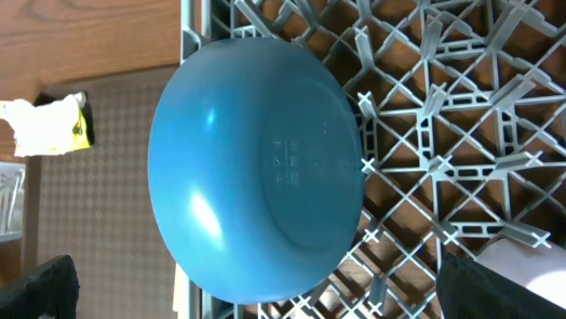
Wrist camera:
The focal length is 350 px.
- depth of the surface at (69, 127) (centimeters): 46
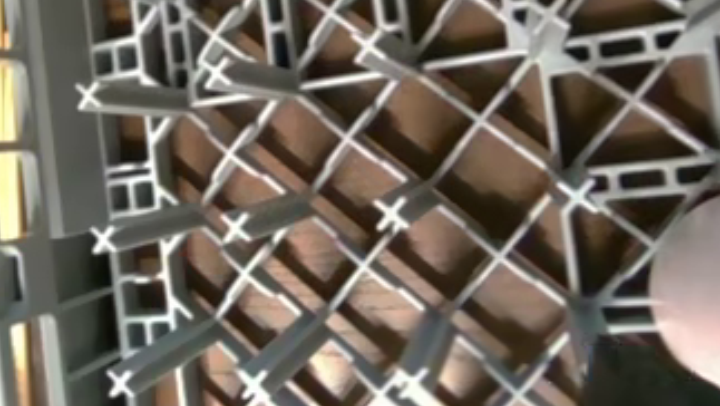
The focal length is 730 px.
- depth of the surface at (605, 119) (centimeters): 30
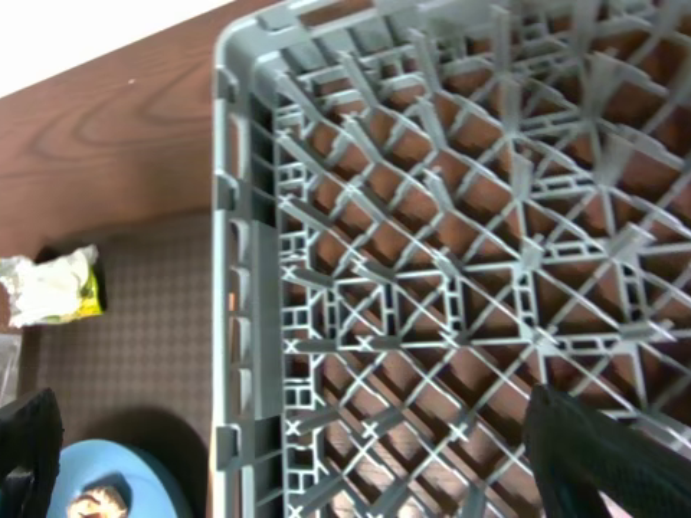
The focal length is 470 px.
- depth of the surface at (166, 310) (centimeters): 47
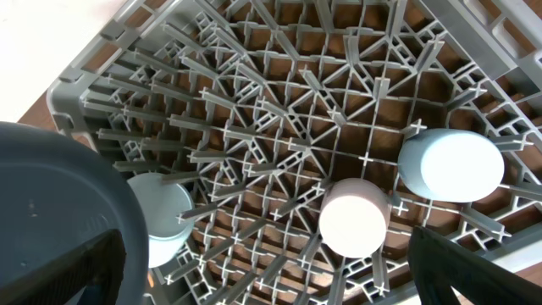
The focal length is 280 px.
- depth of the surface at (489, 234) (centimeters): 26
